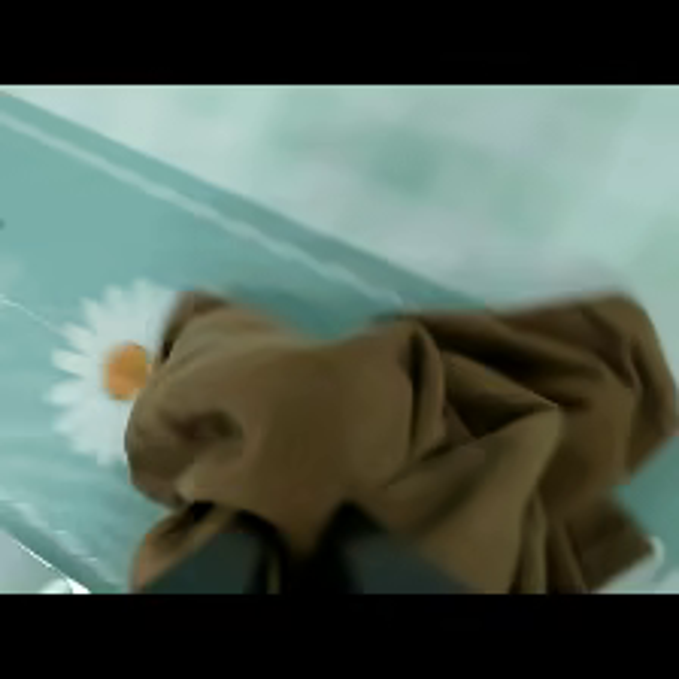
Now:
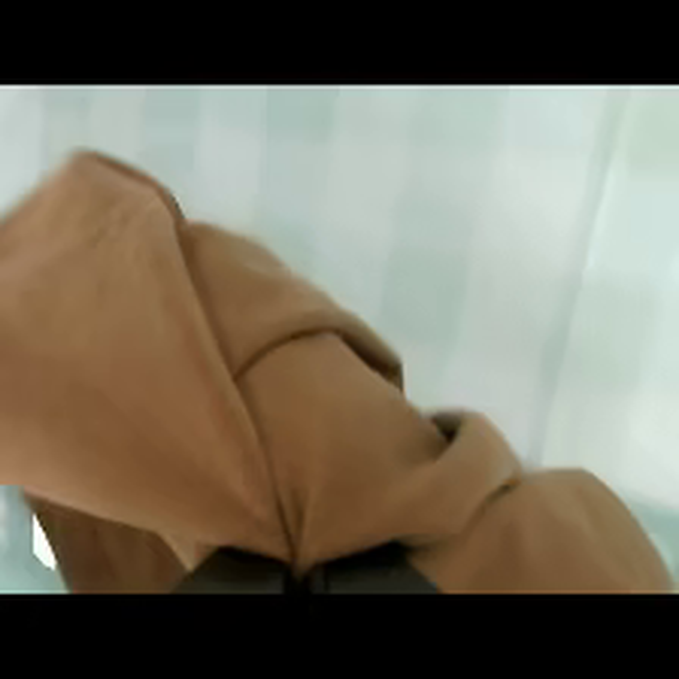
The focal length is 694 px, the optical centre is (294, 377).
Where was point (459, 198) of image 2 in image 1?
out of view
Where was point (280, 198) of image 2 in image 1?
out of view
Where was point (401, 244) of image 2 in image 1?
out of view
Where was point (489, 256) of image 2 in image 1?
out of view
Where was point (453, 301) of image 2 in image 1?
out of view
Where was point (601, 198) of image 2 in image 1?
out of view
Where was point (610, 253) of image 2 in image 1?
out of view
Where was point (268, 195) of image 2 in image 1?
out of view
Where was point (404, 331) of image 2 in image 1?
out of view
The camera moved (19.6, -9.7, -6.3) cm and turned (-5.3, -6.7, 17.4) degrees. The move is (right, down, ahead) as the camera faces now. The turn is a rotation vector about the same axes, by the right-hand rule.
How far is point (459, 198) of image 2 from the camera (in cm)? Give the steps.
Match in image 1: out of view, so can't triangulate
Depth ≈ 31.8 cm
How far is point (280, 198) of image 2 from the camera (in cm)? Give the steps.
Match in image 1: out of view, so can't triangulate
Depth ≈ 36.2 cm
